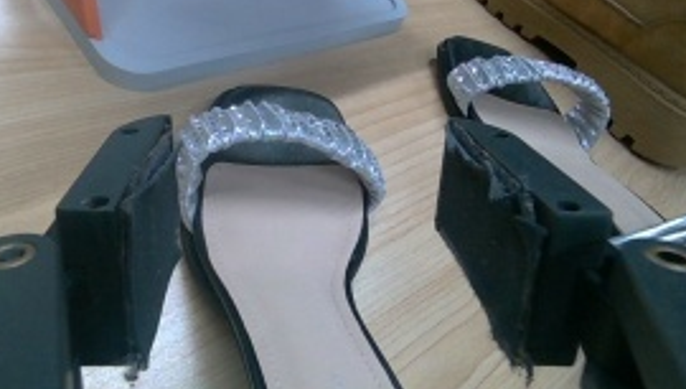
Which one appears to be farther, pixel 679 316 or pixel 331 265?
pixel 331 265

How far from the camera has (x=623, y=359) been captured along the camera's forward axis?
7.7cm

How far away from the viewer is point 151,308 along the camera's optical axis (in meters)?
0.088

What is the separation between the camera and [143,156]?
0.286ft

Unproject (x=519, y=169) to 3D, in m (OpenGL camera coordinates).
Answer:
(0.028, 0.004, -0.092)

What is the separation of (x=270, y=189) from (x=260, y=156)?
0.016 metres

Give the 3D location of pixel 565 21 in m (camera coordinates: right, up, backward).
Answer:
(0.172, 0.136, -0.449)

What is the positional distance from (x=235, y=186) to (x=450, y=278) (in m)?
0.116

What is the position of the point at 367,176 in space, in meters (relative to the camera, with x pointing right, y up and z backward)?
(0.010, 0.008, -0.250)

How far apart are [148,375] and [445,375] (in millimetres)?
124

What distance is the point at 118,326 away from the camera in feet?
0.258

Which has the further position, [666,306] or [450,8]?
[450,8]

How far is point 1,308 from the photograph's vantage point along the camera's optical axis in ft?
0.195

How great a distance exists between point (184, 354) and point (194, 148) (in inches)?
3.03

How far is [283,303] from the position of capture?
19.7 cm

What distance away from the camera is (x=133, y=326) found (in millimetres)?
80

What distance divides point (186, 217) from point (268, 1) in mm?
184

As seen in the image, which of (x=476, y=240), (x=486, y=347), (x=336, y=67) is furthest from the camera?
(x=336, y=67)

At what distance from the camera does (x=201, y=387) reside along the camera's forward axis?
19.5 cm

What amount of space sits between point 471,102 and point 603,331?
290 mm

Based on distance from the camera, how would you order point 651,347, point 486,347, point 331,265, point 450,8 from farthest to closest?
1. point 450,8
2. point 486,347
3. point 331,265
4. point 651,347

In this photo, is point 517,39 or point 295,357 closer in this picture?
point 295,357

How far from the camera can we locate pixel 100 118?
0.245m
